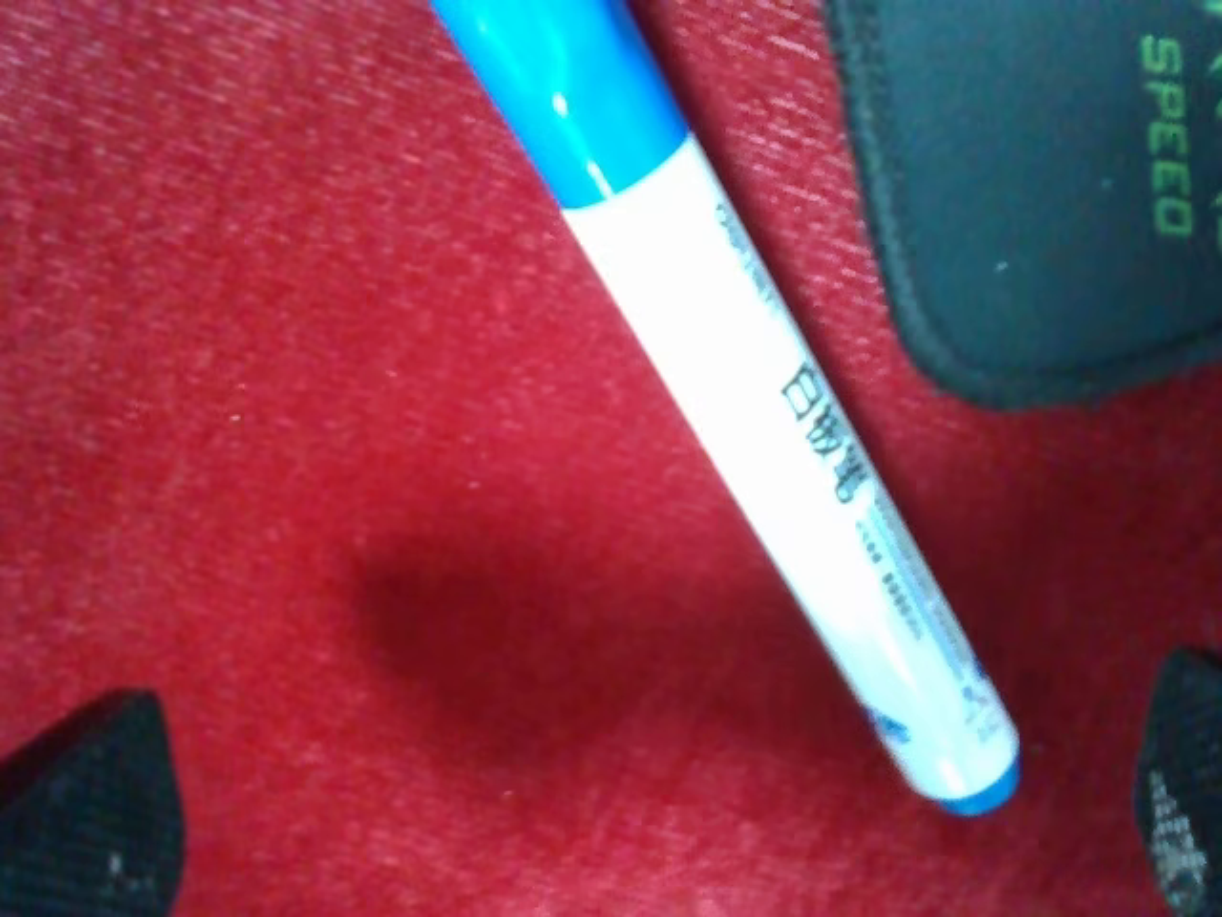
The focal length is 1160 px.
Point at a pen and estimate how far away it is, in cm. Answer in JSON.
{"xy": [764, 383], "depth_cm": 12.7}
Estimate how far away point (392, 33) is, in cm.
11.9
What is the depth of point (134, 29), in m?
0.118
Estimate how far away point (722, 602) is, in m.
0.160
